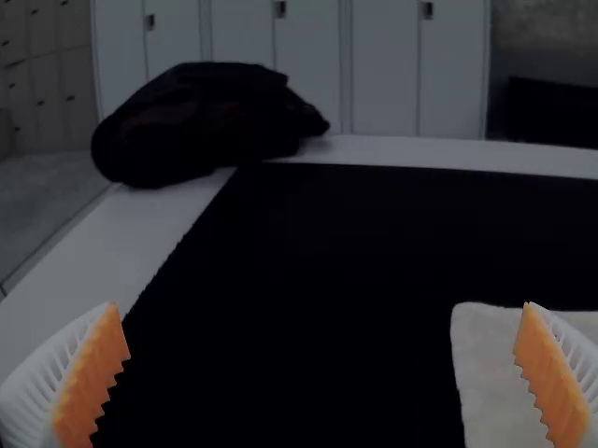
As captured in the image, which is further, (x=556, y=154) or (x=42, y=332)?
(x=556, y=154)

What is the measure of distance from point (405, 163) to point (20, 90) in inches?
144.22

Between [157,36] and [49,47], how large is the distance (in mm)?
956

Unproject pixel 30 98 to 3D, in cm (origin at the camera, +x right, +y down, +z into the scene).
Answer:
(-236.1, -107.7, 331.5)

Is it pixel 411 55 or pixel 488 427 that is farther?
pixel 411 55

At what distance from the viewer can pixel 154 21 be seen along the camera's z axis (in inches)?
120.95

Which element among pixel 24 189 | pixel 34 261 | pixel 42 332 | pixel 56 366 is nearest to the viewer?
pixel 56 366

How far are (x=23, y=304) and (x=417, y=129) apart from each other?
3113 mm

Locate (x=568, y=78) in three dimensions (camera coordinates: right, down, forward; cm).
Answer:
(187.1, -119.3, 339.4)

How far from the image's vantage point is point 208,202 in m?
0.770

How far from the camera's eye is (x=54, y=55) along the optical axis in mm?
3157

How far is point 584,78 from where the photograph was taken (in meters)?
3.380

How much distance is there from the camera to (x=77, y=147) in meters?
3.518

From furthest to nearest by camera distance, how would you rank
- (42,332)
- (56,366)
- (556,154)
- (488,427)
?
(556,154) > (42,332) > (488,427) > (56,366)

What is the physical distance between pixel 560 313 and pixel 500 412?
167 mm

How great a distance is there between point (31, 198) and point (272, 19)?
76.70 inches

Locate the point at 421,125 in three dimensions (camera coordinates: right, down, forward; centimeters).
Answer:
(63.9, -72.0, 333.7)

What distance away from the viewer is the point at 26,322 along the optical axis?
467 millimetres

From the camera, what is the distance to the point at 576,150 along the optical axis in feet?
3.475

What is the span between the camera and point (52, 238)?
7.427 feet

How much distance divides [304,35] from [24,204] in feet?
6.881

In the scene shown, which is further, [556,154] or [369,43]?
[369,43]

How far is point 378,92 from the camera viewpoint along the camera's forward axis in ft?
10.699
